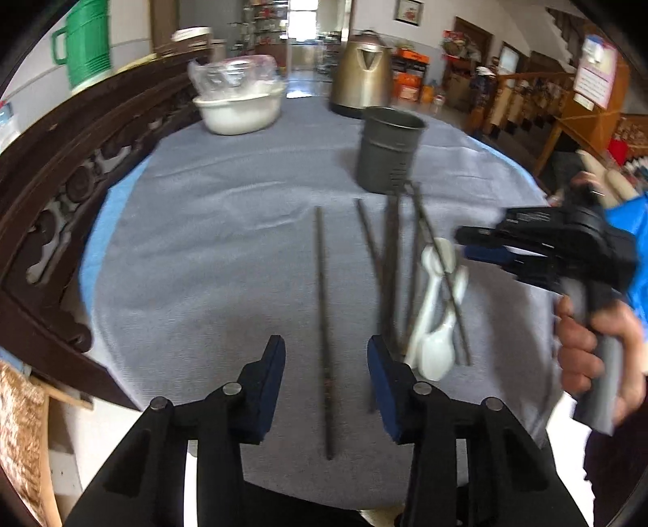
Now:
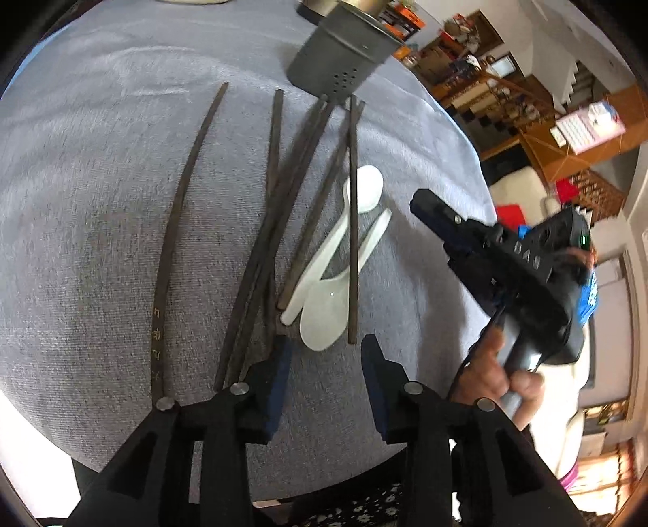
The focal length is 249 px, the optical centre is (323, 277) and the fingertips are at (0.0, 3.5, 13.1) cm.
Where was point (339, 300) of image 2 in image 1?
[445, 343]
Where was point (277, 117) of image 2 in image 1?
[364, 223]
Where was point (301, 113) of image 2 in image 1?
[379, 213]
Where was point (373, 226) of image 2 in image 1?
[457, 282]
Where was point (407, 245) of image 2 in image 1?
[490, 286]
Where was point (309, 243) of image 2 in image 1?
[413, 310]
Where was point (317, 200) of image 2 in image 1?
[412, 276]
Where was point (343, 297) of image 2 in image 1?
[446, 341]
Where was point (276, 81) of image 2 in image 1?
[352, 192]
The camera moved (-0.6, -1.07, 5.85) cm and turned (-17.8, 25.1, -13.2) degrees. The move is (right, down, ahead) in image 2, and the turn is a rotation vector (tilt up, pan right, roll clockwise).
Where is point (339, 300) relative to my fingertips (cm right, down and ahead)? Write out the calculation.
Same point in image 1: (445, 343)
Lens distortion: too large to triangulate
Depth ≈ 12.8 cm
Right of the camera = (x − centre x) × depth / focal length = (339 − 323) × 12.8 / 249 = 0.8 cm
Down from the camera = (y − centre y) × depth / focal length = (300 − 277) × 12.8 / 249 = 1.2 cm
Offset = (right, down, depth) − fingertips = (0.8, 1.2, 12.8) − (0.0, 3.5, 13.1) = (0.8, -2.3, -0.3) cm
Would the fingertips close on that exact spot? no
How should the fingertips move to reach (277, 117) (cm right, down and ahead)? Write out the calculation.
Same point in image 1: (364, 223)
Lens distortion: too large to triangulate
Depth ≈ 13.8 cm
Right of the camera ≈ -3.0 cm
Down from the camera ≈ -10.6 cm
Offset = (right, down, depth) − fingertips = (-3.0, -10.6, 13.8) − (0.0, 3.5, 13.1) = (-3.0, -14.1, 0.7) cm
Would the fingertips close on that exact spot? no
